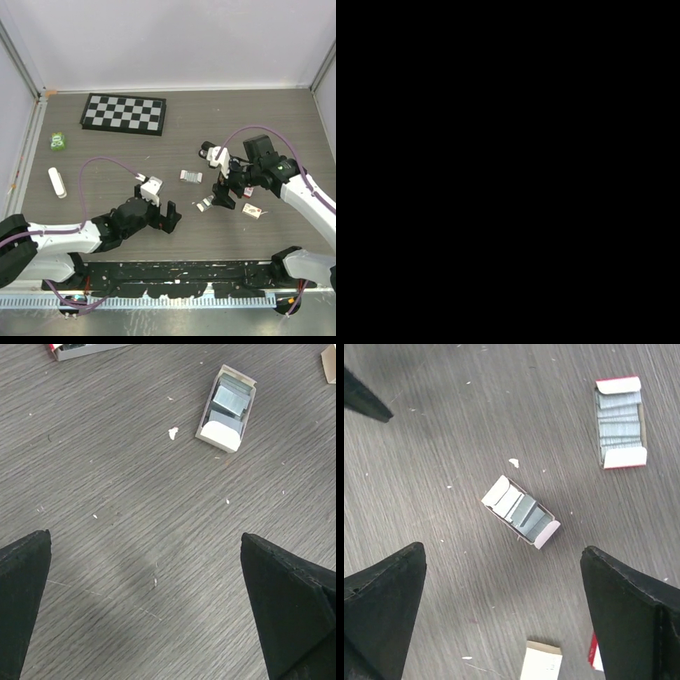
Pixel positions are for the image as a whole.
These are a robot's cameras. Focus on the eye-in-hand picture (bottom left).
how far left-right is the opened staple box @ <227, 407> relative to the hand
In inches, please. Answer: 2.3 inches to the right.
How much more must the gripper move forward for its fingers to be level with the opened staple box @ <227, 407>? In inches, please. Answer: 4.6 inches.
